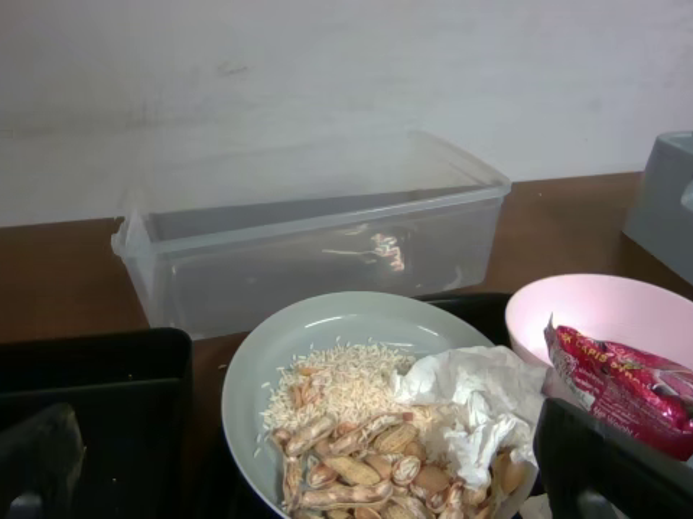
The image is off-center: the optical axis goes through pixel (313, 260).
Tell me where the white tissue is, measured from the fingertips: x, y, z in m, camera axes x right, y down, z forward.
=> (0.096, 0.035, 0.176)
